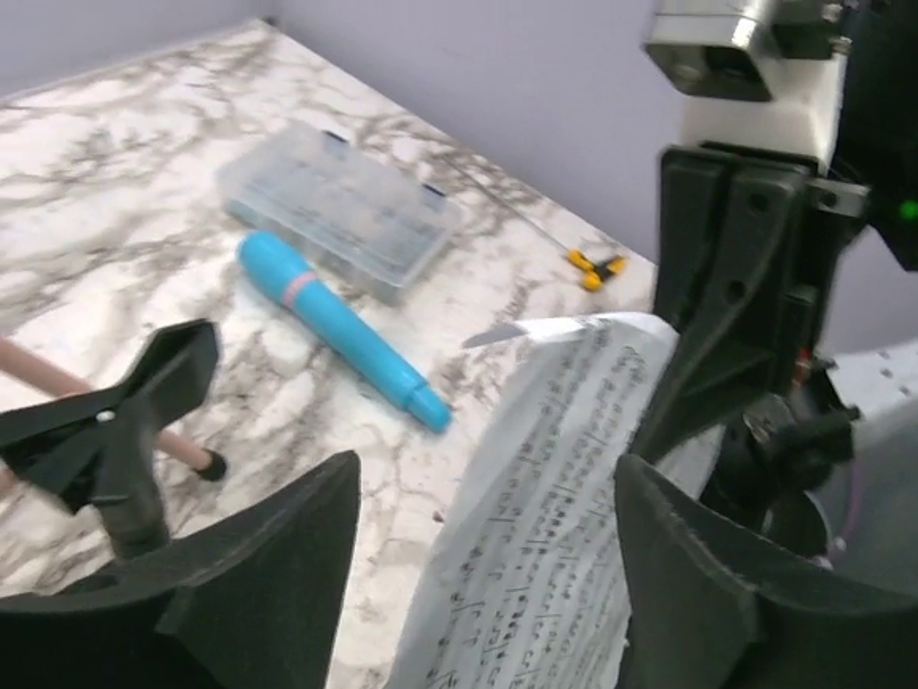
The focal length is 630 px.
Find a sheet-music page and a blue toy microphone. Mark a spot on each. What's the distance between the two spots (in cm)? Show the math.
Sheet-music page: at (503, 675), depth ≈ 22.2 cm
Blue toy microphone: at (274, 266), depth ≈ 52.3 cm
Offset in the image plane ≈ 28.6 cm
Depth offset = 52.3 - 22.2 = 30.1 cm
Distance = √(offset in the image plane² + depth offset²) = √(28.6² + 30.1²) = 41.5 cm
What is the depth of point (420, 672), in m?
0.173
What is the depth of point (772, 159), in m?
0.238
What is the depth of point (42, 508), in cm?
39.1
